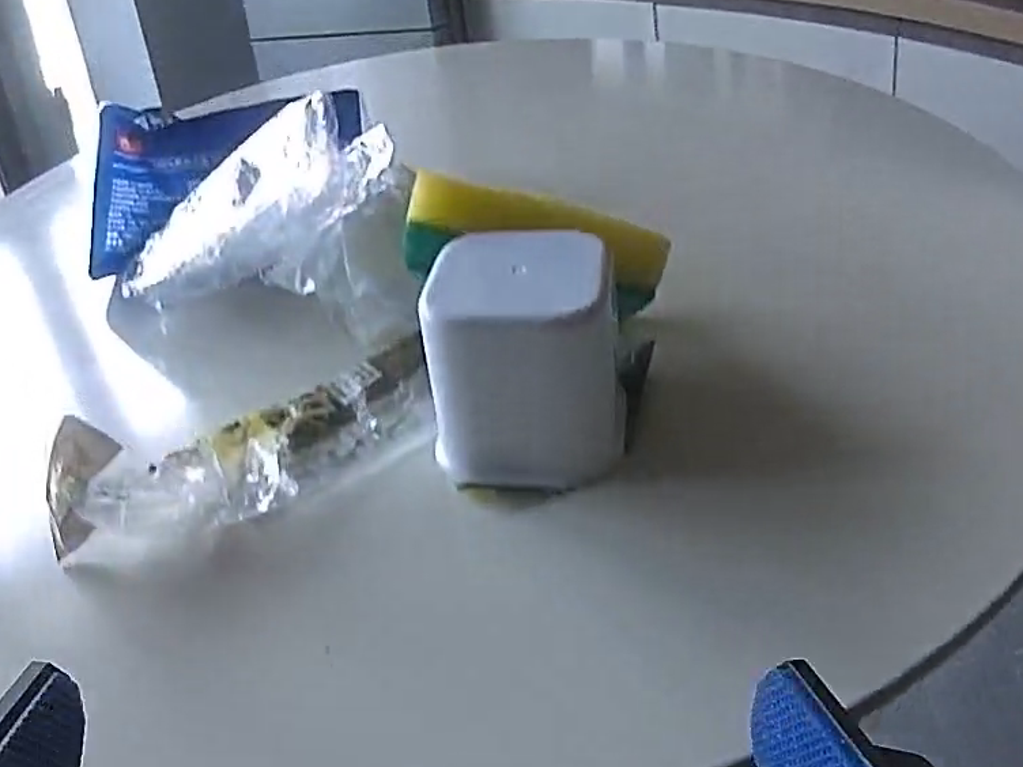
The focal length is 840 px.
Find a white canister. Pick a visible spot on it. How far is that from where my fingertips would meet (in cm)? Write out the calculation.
Where the fingertips would meet: pixel (423, 671), depth ≈ 12.9 cm
White canister: pixel (517, 306), depth ≈ 22.6 cm
Ahead = object depth - fingertip depth = 22.6 - 12.9 = 9.7 cm
Right of the fingertips ≈ 2.6 cm
Down from the fingertips ≈ -7.3 cm
Straight-line distance = √(ahead² + right² + down²) = √(9.7² + 2.6² + (-7.3)²) = 12.4 cm
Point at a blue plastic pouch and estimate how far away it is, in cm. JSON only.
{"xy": [154, 159], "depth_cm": 41.5}
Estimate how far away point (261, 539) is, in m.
0.26
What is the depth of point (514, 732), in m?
0.19
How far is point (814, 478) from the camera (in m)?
0.24
